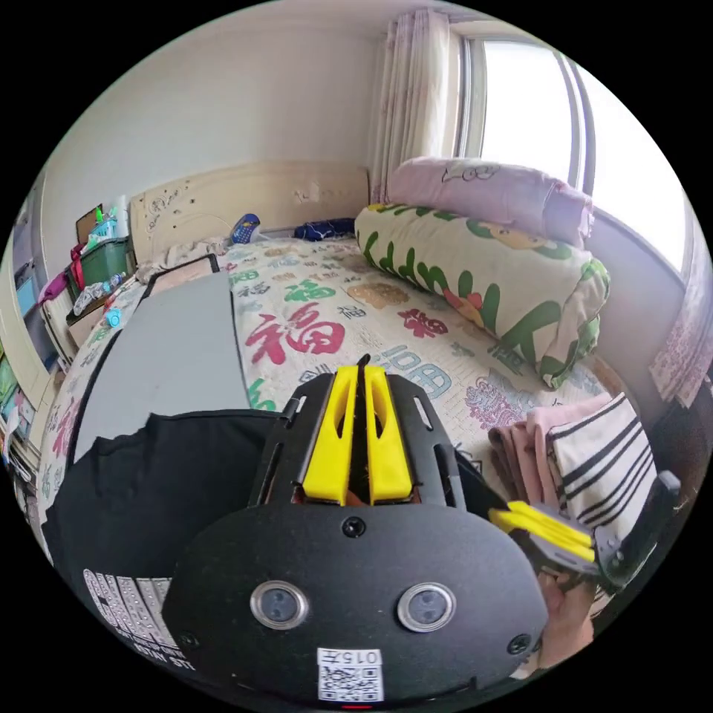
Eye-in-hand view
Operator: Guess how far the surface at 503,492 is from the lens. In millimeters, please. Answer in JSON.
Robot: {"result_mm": 367}
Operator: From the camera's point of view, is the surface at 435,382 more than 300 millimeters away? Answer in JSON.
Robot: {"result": true}
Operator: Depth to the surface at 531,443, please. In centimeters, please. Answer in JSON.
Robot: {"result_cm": 34.0}
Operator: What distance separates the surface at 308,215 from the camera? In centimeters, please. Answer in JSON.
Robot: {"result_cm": 263.0}
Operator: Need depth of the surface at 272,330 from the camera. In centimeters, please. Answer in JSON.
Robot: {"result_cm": 77.5}
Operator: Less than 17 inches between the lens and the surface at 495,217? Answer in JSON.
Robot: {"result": false}
